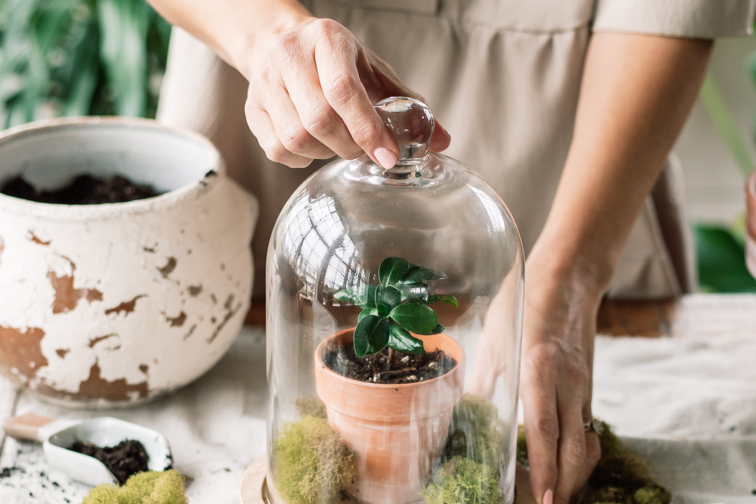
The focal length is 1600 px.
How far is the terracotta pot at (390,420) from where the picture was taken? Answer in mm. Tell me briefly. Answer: Maybe 928 mm.
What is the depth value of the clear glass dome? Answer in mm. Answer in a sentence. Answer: It's roughly 928 mm from the lens.
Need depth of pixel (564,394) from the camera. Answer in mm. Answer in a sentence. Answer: It's about 1009 mm away.
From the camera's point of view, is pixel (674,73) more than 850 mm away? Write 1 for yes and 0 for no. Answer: 1
